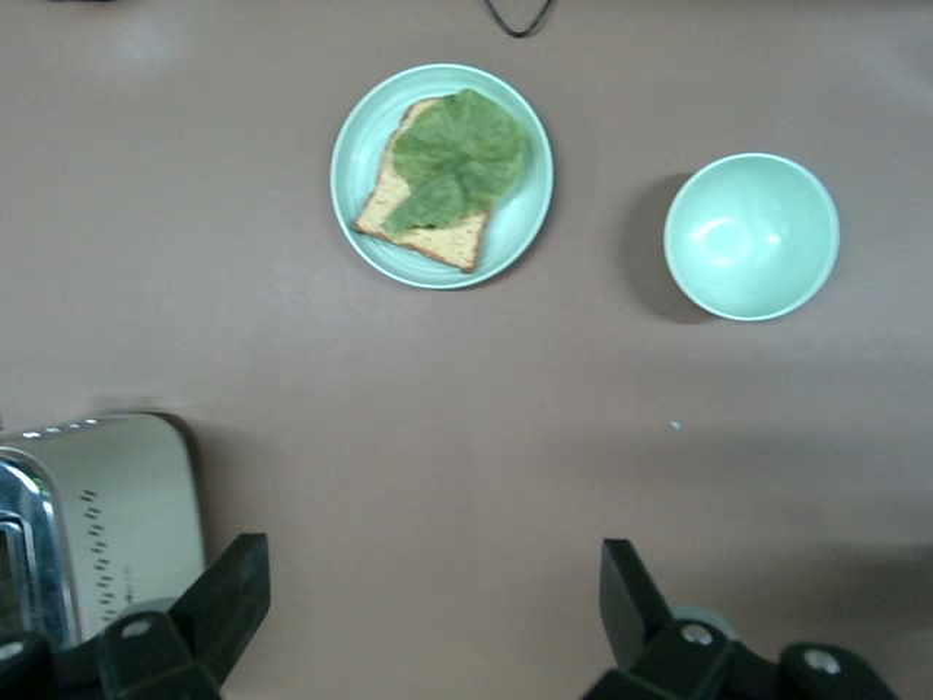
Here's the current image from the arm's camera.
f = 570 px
The toaster sits 386 mm from the gripper's fingertips.
The forward offset of the green plate at (519,212) from the gripper's fingertips along the gripper's axis is 365 mm.
The lateral offset of the green plate at (519,212) from the gripper fingertips is 54 mm right.
In the camera picture, the jaws need to travel toward the green plate at (519,212) by going up.
